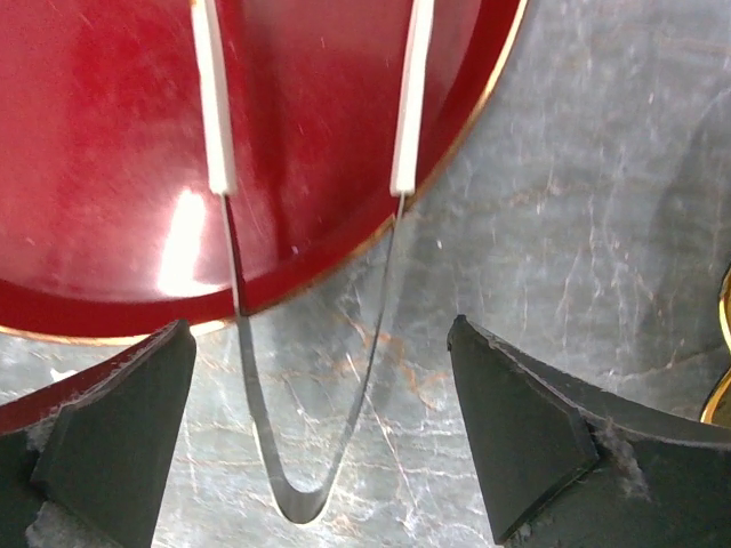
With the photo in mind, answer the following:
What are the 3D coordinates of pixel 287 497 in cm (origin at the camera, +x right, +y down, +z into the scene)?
(-3.4, 9.6, 21.0)

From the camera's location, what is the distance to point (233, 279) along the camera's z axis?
0.185 metres

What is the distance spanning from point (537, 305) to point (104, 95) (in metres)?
0.186

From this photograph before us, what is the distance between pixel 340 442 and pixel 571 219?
128 millimetres

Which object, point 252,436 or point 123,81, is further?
point 252,436

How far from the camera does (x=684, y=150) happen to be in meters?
0.191

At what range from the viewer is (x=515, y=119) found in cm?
18.8

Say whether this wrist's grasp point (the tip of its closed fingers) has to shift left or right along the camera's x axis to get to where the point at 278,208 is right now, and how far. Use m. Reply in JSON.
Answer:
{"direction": "left", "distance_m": 0.020}

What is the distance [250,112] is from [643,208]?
6.00 inches

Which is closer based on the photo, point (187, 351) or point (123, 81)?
point (187, 351)

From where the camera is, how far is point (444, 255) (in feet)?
0.640

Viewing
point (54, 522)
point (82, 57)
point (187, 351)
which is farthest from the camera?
point (82, 57)

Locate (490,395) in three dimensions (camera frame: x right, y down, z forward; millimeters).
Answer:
(29, 28, 116)

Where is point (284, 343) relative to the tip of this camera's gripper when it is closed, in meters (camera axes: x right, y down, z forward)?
(-0.019, 0.011, 0.050)

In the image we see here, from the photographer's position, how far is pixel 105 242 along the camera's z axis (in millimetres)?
188

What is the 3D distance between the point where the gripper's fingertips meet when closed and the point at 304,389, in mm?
63

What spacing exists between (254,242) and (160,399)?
8.5cm

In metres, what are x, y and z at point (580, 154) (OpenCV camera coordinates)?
(0.080, -0.044, 0.191)

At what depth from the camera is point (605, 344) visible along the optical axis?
0.202m

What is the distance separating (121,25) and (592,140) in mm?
180

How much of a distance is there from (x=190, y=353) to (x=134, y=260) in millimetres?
67

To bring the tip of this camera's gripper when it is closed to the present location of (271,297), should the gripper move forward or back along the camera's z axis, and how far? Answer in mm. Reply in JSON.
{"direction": "forward", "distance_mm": 23}

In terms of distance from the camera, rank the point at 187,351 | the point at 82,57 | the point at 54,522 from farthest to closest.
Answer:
the point at 82,57 → the point at 187,351 → the point at 54,522

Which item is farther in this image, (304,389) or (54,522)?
(304,389)

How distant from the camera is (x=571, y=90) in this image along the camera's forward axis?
7.35 inches

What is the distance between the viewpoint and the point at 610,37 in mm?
184

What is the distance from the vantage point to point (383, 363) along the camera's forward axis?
0.202m
